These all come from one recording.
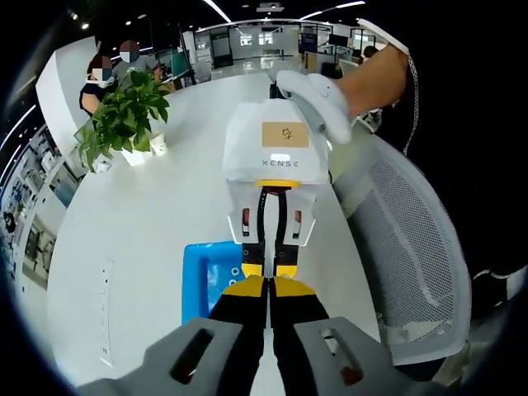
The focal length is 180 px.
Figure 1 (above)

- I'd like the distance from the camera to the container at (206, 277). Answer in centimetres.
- Approx. 27.9 centimeters
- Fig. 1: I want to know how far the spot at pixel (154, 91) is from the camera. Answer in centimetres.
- Approx. 38.7 centimeters
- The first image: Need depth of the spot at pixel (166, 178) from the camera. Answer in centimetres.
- Approx. 45.6 centimeters
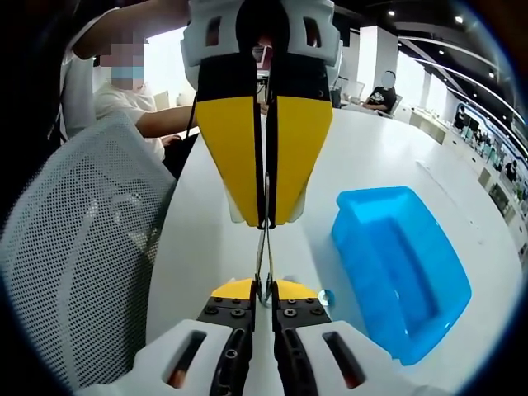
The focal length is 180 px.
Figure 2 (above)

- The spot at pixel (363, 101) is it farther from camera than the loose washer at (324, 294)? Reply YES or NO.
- YES
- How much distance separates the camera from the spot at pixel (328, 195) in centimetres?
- Approx. 23.2 centimeters
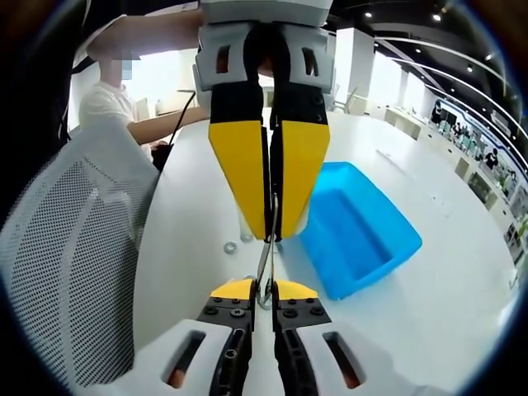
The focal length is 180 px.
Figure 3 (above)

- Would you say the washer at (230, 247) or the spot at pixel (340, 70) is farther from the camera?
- The spot at pixel (340, 70)
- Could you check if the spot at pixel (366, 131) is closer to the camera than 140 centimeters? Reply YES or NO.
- YES
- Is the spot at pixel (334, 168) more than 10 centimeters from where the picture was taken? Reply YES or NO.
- YES
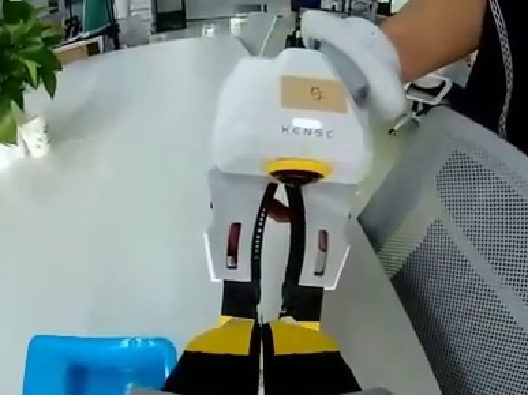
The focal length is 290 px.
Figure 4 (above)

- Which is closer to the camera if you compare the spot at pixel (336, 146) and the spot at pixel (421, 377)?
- The spot at pixel (336, 146)
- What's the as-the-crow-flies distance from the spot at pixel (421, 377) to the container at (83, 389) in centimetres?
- Approx. 27.7 centimeters
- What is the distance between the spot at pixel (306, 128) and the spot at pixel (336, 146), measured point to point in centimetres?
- Approx. 1.3 centimeters
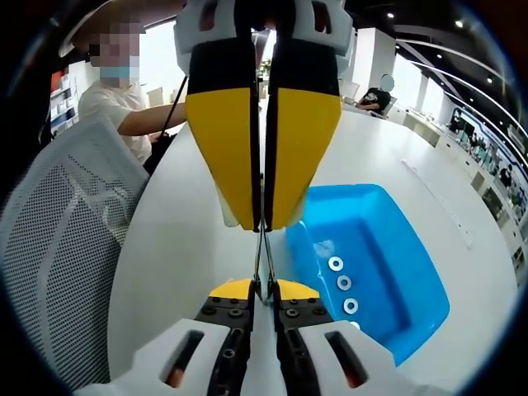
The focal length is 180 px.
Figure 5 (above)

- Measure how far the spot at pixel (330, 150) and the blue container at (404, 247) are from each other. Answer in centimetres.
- Approx. 25.7 centimeters
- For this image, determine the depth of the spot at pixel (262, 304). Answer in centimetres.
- Approx. 12.9 centimeters
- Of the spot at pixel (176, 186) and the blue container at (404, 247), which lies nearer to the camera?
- The blue container at (404, 247)
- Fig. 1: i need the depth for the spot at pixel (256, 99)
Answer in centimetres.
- Approx. 79.5 centimeters
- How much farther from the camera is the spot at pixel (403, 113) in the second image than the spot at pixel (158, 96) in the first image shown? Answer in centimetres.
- 157.1 centimeters
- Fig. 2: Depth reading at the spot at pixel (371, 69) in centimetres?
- Approx. 246.5 centimeters
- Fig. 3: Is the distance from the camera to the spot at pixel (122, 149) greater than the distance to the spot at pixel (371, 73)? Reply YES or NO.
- NO
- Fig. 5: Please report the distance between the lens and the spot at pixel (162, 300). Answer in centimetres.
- Approx. 11.9 centimeters
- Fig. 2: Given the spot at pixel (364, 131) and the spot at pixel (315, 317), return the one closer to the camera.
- The spot at pixel (315, 317)
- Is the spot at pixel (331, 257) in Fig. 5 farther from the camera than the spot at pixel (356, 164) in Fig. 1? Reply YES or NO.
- NO
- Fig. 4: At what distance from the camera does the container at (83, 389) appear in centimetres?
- Approx. 16.0 centimeters
